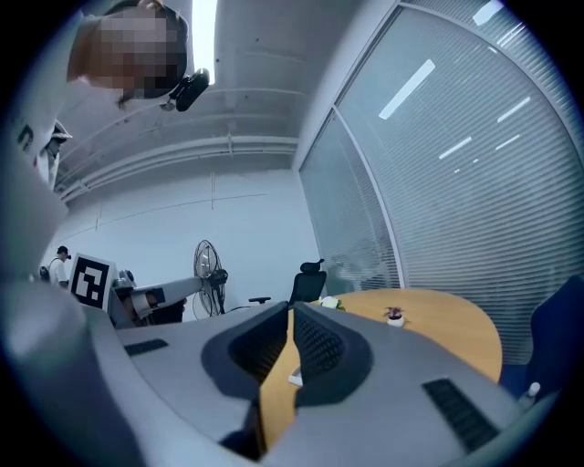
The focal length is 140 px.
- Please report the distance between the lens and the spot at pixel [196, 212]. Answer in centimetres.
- 171.5 centimetres or so.
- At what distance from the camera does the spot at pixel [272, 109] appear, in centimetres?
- Estimated at 192.0 centimetres.
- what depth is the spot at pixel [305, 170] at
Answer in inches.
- Looks like 73.5 inches.
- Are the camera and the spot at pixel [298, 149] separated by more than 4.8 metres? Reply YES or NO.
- NO
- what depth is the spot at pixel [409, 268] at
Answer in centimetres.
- Around 69.9 centimetres.
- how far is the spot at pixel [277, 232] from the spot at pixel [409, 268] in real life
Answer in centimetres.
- That's roughly 156.3 centimetres.
